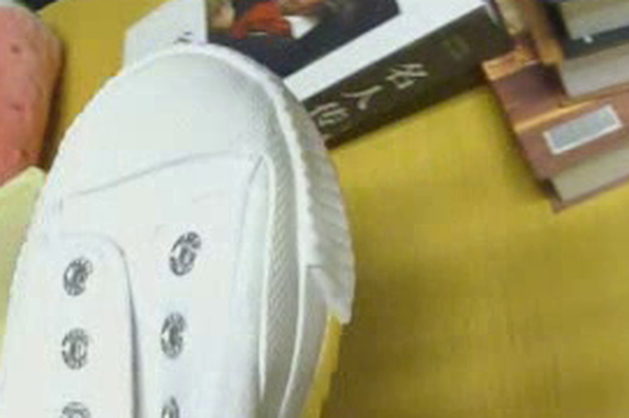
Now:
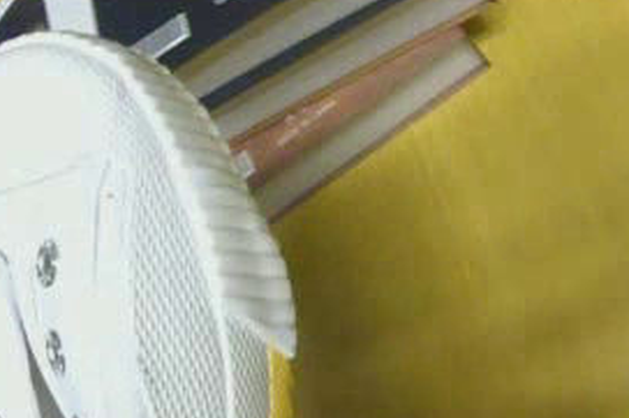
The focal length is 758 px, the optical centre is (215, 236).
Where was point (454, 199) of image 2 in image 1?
out of view
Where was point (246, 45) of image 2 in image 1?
out of view
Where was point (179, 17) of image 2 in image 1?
out of view
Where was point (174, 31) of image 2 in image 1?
out of view
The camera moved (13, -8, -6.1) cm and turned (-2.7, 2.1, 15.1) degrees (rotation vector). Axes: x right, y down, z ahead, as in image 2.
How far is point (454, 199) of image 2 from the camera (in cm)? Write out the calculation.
In image 1: out of view, so can't triangulate
Estimated depth ≈ 34.8 cm
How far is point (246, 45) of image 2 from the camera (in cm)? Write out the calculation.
In image 1: out of view, so can't triangulate
Estimated depth ≈ 29.9 cm
